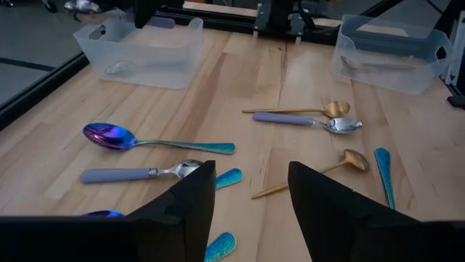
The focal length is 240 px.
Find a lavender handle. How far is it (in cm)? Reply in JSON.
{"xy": [260, 116], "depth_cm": 38.1}
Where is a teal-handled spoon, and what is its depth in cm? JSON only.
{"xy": [110, 135], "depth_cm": 31.0}
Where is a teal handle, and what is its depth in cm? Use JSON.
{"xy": [225, 148], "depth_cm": 33.1}
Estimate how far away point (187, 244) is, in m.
0.06
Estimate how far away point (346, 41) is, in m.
0.43
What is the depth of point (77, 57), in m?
0.46
